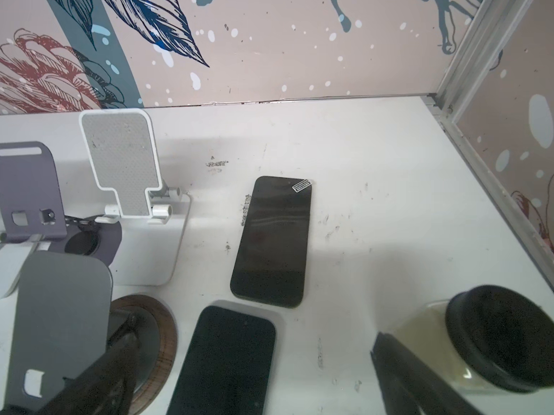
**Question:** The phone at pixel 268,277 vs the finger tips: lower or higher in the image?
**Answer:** higher

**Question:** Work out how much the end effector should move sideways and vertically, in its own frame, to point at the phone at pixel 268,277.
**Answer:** 0.9 cm right, then 7.4 cm down

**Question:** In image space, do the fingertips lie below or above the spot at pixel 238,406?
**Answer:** above

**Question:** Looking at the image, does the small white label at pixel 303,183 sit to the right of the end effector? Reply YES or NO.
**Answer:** YES

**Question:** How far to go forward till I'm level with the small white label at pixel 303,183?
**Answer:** 22.0 cm

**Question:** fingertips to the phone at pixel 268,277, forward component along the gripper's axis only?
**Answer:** 12.2 cm

